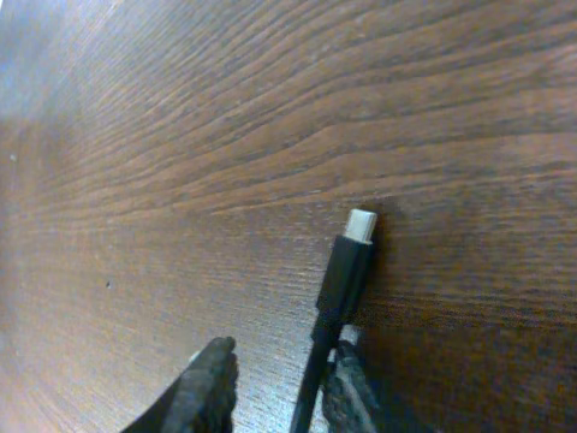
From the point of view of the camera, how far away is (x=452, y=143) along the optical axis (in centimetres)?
7.8

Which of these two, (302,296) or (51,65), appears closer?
(302,296)

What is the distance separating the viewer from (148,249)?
0.18 meters

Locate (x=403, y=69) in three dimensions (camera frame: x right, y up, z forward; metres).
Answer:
(0.025, 0.032, 0.085)

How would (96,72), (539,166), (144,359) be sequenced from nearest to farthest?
(539,166), (144,359), (96,72)

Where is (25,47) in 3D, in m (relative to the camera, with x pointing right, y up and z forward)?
(-0.240, 0.154, 0.350)

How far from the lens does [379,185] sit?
91 millimetres

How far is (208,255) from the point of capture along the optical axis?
14.4 centimetres

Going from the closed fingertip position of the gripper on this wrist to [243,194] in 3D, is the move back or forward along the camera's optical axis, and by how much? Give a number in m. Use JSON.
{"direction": "forward", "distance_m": 0.033}

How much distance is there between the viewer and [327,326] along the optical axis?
0.09 metres

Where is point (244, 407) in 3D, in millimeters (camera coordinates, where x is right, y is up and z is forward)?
(-15, -65, 132)

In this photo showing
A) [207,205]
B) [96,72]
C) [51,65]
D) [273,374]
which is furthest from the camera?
[51,65]

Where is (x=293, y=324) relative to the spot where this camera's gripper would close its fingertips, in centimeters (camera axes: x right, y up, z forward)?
(0.3, 0.3, 1.8)

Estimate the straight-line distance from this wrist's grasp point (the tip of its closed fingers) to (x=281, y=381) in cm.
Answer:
2.8

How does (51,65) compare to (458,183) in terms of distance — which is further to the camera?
(51,65)

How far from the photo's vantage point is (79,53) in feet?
0.80

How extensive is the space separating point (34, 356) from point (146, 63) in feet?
1.14

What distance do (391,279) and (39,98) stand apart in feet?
1.14

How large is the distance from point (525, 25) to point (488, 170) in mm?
26

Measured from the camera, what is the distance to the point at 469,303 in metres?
0.08

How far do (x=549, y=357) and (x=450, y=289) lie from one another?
20 mm

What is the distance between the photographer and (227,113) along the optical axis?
13.2 cm

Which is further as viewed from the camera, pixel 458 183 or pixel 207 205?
pixel 207 205

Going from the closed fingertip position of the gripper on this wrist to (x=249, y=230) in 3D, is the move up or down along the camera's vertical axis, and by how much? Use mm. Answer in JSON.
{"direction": "up", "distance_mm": 30}

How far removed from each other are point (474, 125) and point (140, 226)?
0.512 feet

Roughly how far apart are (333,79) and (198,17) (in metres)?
0.07

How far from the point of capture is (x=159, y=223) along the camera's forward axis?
0.17 metres
